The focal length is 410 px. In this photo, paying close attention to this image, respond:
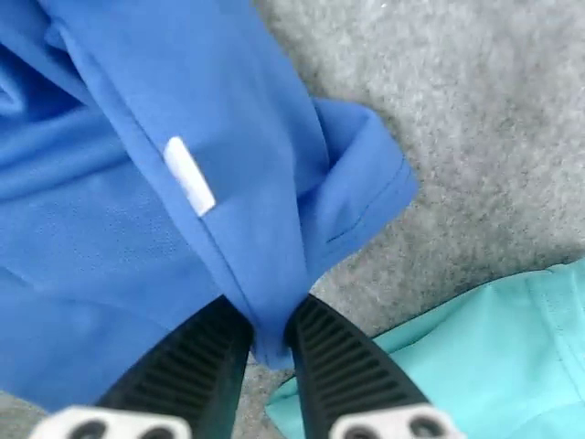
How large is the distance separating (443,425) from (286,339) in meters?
0.060

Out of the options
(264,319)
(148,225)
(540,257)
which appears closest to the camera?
(264,319)

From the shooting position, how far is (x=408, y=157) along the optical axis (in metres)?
0.176

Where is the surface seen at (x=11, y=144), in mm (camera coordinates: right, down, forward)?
(-97, -25, 137)

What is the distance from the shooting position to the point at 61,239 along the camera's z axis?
0.152 metres

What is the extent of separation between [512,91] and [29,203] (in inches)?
7.62

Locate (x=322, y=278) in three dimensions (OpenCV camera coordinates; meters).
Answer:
(0.009, 0.027, 0.188)

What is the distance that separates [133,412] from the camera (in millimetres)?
77

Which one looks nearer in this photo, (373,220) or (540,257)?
(373,220)

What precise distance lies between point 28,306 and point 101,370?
39 millimetres

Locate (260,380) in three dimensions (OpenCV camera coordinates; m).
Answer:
(-0.020, 0.078, 0.201)

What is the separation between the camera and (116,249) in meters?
0.155

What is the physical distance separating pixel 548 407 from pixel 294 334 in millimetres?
167

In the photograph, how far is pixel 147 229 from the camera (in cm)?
15.5

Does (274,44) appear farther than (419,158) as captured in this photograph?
No

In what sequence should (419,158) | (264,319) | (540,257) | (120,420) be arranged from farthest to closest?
(540,257) → (419,158) → (264,319) → (120,420)

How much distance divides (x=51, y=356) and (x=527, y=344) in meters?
0.207

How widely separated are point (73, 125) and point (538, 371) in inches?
8.88

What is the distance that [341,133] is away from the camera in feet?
0.496

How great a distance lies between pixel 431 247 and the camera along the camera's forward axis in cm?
19.2

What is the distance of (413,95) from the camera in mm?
168

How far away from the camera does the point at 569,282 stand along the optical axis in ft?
0.595

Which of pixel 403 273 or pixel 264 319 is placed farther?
pixel 403 273
